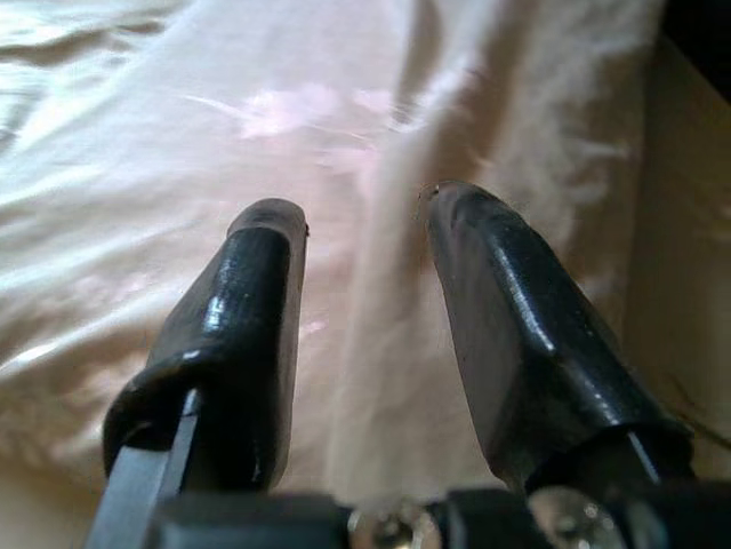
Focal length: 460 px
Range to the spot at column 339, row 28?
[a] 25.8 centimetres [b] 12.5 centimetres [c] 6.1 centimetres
[a] 25.8 centimetres

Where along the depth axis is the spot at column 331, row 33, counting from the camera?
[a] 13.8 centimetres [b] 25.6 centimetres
[b] 25.6 centimetres

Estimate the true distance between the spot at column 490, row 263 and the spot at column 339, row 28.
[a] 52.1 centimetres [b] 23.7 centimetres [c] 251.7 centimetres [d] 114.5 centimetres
[b] 23.7 centimetres

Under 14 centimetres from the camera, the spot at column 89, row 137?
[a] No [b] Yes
[a] No

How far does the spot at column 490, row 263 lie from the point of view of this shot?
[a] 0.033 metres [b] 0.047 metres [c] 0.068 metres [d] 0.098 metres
[c] 0.068 metres

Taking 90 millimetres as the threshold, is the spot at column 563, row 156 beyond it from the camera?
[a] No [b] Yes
[b] Yes

